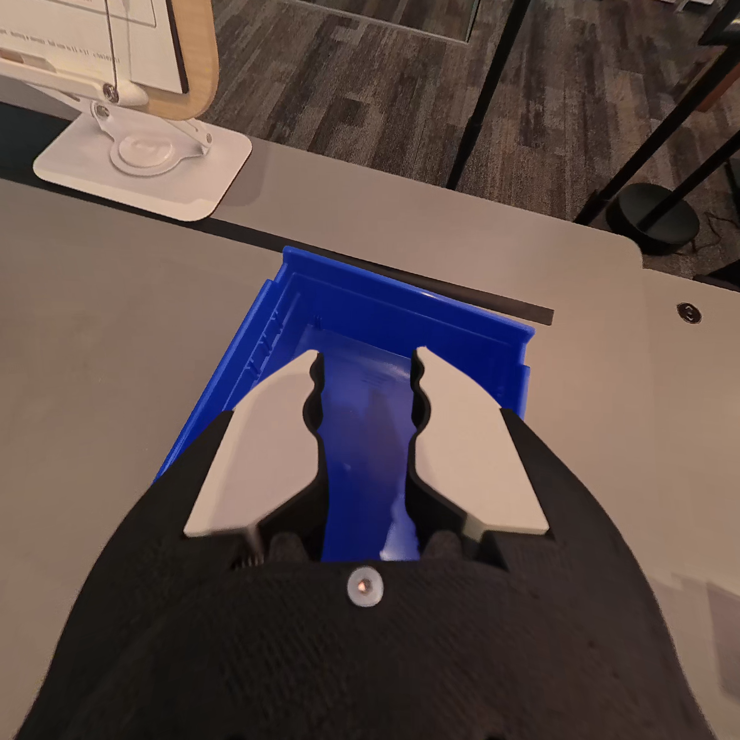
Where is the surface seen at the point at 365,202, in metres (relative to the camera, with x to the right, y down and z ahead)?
(-0.006, -0.225, 0.415)

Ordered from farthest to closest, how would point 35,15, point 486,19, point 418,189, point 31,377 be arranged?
point 486,19, point 418,189, point 31,377, point 35,15

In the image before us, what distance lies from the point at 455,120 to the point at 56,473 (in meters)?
2.109

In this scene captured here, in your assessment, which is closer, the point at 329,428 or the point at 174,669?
the point at 174,669

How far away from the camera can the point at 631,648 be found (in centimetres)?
4.7

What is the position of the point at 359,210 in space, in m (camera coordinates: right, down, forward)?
(-0.014, -0.210, 0.408)

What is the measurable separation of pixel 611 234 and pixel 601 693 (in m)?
0.554

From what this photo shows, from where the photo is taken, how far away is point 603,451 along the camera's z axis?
32.4cm

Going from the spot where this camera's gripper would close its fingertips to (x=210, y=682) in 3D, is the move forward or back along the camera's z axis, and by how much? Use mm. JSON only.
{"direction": "back", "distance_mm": 105}

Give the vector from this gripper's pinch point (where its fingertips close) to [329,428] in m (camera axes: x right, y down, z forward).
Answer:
(-0.038, 0.063, 0.157)

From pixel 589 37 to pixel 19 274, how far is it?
3352 mm

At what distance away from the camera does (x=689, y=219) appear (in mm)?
1398

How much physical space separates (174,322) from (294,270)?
160 mm

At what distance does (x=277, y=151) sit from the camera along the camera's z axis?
433 mm

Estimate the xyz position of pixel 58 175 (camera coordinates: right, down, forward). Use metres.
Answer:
(-0.377, -0.236, 0.376)

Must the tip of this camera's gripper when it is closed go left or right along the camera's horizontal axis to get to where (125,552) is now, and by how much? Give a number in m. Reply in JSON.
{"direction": "left", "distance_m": 0.045}

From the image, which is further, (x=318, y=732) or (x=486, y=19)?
(x=486, y=19)

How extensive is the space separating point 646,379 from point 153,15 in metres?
0.557

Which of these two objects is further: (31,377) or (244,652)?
(31,377)

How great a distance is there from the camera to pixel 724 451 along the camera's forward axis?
0.368 m

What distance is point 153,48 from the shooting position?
230mm

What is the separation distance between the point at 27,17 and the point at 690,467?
733 mm

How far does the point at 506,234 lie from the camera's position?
0.418 metres

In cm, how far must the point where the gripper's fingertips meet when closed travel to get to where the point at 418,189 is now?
38.4

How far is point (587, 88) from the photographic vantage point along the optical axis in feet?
6.148

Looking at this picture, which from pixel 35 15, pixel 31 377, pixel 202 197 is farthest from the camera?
pixel 202 197

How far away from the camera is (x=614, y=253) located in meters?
0.424
